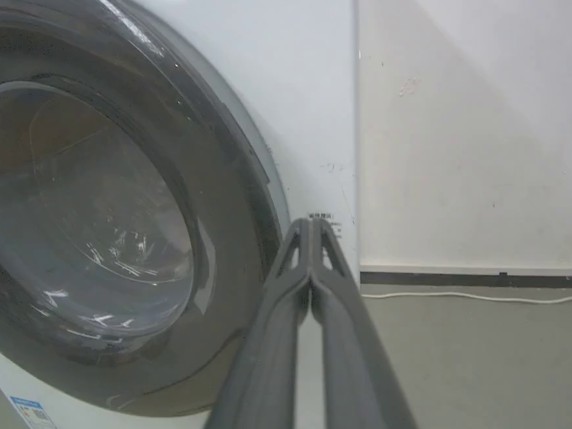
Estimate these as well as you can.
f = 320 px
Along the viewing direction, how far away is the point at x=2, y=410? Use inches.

About 27.6 inches.

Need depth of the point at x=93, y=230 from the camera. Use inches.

About 16.4 inches.

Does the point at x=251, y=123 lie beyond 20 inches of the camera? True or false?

False.

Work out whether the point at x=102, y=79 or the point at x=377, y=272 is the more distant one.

The point at x=377, y=272.

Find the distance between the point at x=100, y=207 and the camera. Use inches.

About 15.6 inches.

